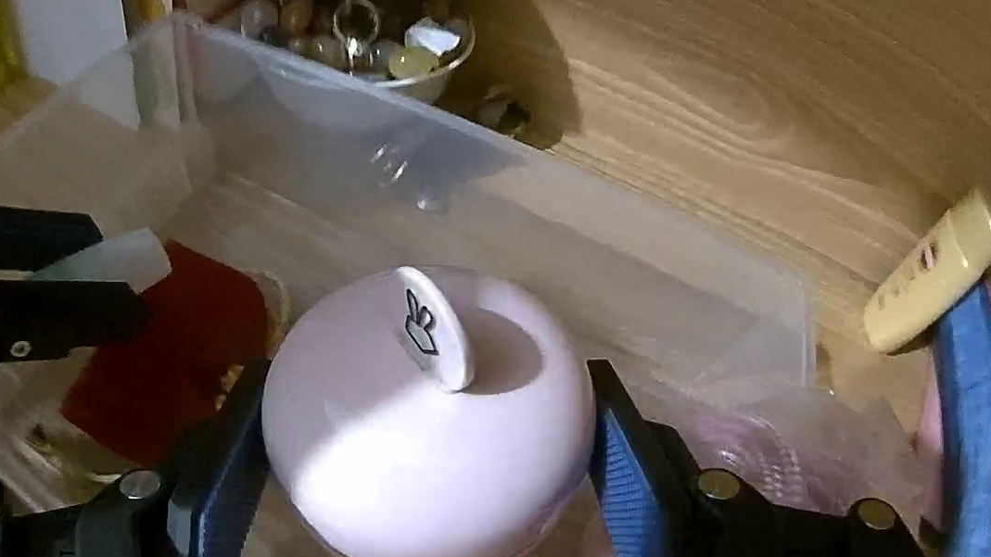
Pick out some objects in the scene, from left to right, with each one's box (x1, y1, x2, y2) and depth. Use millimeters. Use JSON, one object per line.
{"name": "red pouch", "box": [61, 241, 269, 466], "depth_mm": 177}
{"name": "white bowl", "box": [257, 28, 476, 129], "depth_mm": 196}

